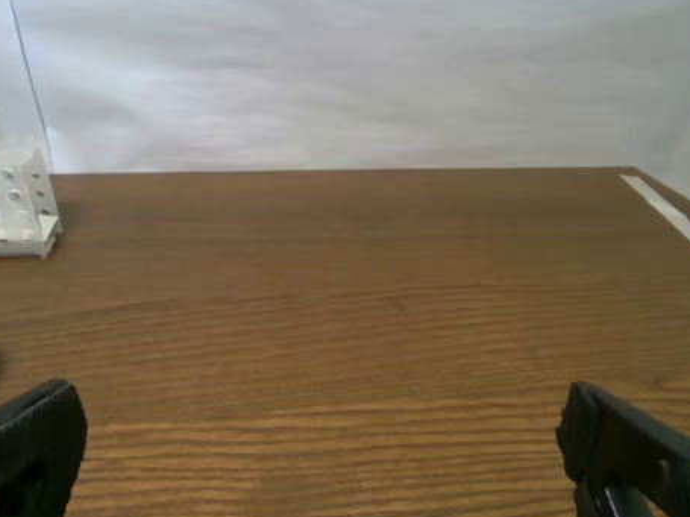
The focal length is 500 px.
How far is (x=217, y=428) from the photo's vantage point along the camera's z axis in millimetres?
296

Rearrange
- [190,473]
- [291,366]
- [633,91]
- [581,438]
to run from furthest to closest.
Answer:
[633,91], [291,366], [190,473], [581,438]

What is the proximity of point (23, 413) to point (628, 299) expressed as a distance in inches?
18.60

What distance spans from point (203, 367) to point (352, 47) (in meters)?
0.398

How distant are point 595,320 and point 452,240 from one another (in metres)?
0.151

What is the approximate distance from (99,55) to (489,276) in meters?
0.461

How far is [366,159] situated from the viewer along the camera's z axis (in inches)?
25.23

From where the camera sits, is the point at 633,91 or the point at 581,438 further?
the point at 633,91

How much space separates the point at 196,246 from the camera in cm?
46.5

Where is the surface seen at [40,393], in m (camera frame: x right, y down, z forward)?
(-0.056, 0.025, 0.088)

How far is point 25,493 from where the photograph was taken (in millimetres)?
81

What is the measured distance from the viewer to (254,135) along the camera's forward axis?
1.954 ft

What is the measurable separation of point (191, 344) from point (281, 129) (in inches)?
12.95

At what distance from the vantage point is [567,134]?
672 millimetres

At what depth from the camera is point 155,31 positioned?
513 millimetres

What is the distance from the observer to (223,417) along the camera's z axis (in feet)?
0.995

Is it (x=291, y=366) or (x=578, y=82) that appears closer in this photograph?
(x=291, y=366)

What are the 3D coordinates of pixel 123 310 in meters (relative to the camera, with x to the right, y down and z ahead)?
(-0.173, 0.040, 0.379)

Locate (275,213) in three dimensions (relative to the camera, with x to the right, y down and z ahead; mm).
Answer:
(-76, -49, 532)

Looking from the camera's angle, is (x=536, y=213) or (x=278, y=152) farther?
(x=278, y=152)

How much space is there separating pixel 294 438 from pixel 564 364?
0.206m

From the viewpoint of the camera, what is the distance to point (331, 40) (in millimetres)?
551

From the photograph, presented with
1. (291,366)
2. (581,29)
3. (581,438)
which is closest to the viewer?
(581,438)
